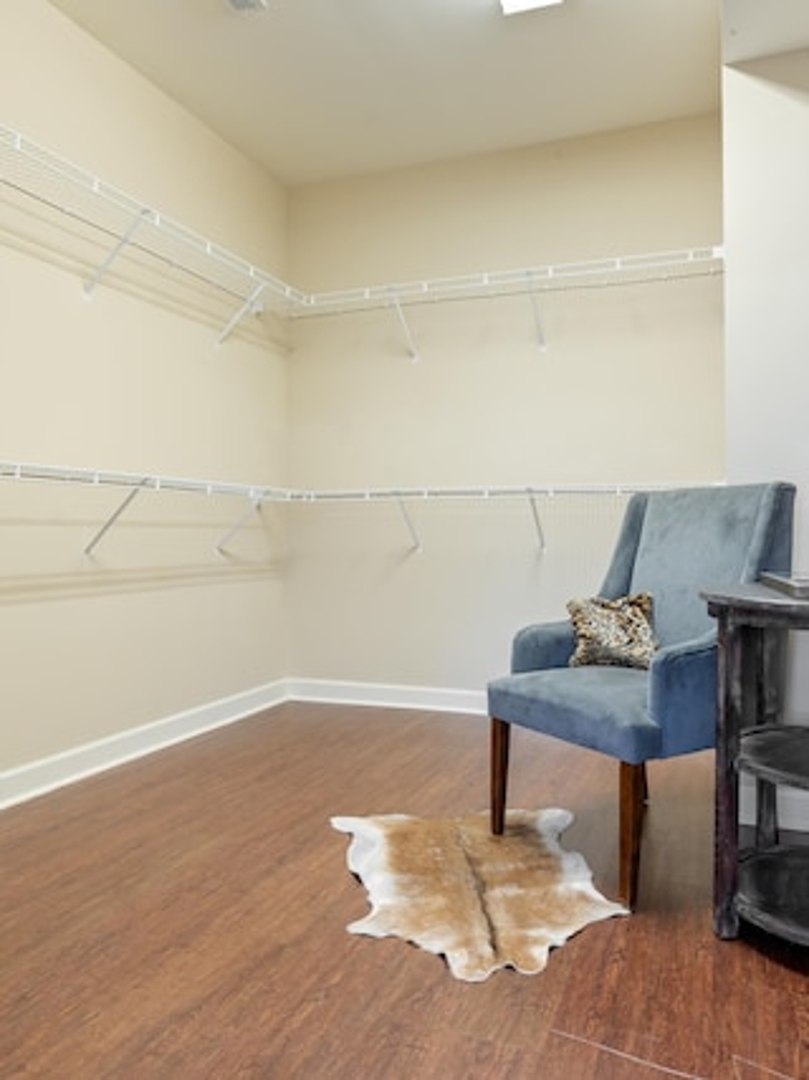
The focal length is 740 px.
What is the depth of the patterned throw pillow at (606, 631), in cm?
220.9
